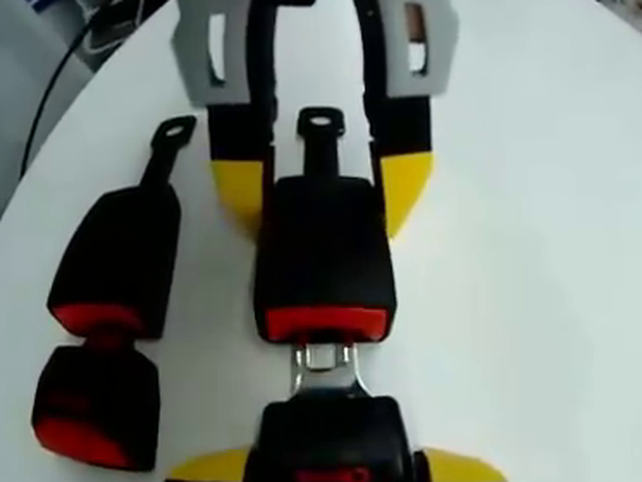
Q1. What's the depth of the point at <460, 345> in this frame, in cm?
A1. 14.1

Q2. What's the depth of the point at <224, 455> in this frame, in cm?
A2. 8.8

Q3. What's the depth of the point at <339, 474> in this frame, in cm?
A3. 9.1

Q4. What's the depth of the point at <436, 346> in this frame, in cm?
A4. 14.1

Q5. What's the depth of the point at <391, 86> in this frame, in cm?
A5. 11.4

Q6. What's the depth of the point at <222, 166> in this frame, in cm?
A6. 13.2

